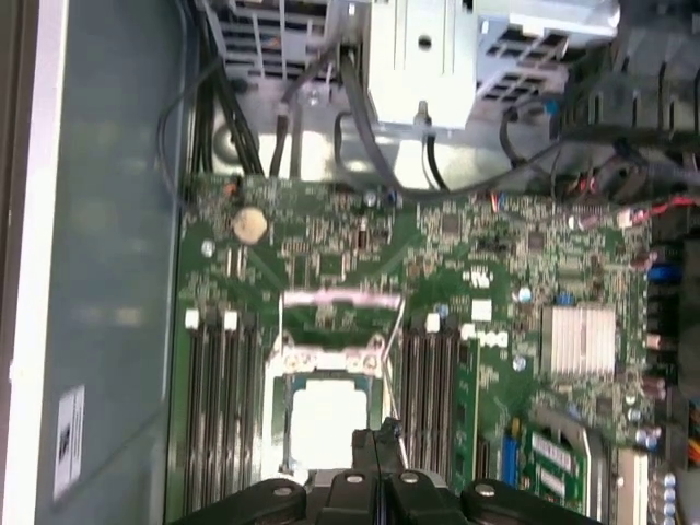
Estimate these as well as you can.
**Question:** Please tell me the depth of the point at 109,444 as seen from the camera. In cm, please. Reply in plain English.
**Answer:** Roughly 17.0 cm.

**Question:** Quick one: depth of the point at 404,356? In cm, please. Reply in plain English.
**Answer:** Close to 26.3 cm.

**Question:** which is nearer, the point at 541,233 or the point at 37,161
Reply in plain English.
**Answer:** It looks like the point at 37,161 is nearer.

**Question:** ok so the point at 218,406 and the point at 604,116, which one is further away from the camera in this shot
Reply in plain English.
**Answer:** The point at 218,406, by depth.

